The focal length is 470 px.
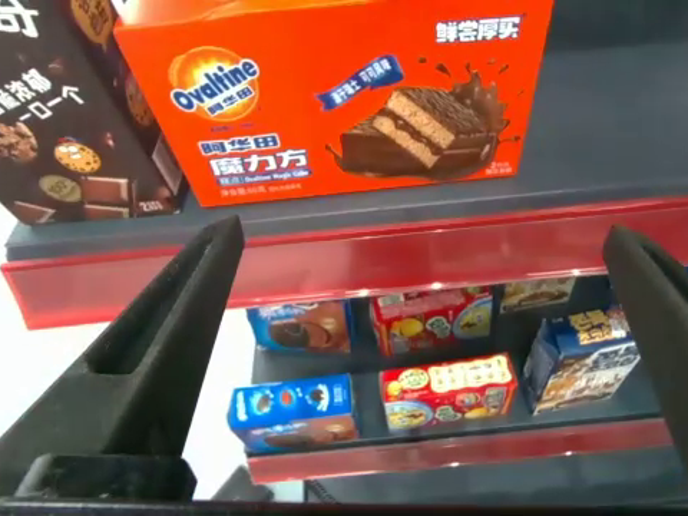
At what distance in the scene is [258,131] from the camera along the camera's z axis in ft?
0.716

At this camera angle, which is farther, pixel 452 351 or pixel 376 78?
pixel 452 351

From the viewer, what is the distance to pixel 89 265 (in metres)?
0.256

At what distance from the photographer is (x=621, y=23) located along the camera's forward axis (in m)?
0.343

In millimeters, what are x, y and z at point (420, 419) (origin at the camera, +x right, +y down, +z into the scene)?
(91, 190, 549)

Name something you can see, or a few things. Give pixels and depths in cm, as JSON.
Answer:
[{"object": "orange wafer box", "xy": [336, 93], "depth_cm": 20.5}]

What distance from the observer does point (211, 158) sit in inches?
9.03

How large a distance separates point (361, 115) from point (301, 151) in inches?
1.34

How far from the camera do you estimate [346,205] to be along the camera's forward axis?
0.802 ft

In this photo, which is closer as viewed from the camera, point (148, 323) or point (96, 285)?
point (148, 323)

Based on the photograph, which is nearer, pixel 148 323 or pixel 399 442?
pixel 148 323

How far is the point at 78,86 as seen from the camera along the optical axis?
200 mm

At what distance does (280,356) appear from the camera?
63.1 cm

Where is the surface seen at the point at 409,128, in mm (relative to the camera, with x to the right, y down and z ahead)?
(31, -60, 218)

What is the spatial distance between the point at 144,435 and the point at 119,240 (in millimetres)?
194

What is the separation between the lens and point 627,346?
1.450 feet

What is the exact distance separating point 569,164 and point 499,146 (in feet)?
0.170

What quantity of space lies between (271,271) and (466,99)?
0.127 metres
